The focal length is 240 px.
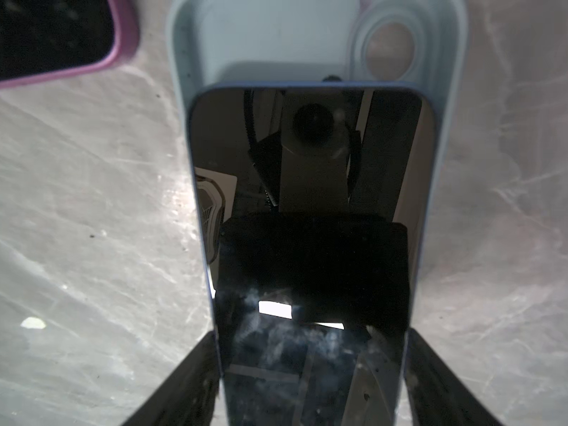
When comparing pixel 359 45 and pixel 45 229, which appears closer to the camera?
pixel 359 45

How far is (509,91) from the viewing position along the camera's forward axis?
6.5 cm

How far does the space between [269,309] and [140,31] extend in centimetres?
9.1

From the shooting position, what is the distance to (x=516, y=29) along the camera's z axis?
0.058m

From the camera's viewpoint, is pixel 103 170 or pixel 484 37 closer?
pixel 484 37

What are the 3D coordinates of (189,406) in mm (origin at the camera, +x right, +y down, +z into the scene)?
(-25, 49, 69)

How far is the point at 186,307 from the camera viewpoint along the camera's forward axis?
4.89 inches

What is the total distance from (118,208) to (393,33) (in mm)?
113

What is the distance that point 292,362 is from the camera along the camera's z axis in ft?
0.308

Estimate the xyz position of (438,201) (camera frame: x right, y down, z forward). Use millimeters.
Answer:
(58, -4, 83)

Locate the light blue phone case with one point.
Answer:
(276, 39)

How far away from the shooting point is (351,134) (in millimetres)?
73

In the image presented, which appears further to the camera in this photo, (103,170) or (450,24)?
(103,170)

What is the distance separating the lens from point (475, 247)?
0.090m

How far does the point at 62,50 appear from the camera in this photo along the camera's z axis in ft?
0.231

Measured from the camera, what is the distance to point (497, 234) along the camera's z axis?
0.087 m

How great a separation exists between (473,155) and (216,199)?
3.47 inches
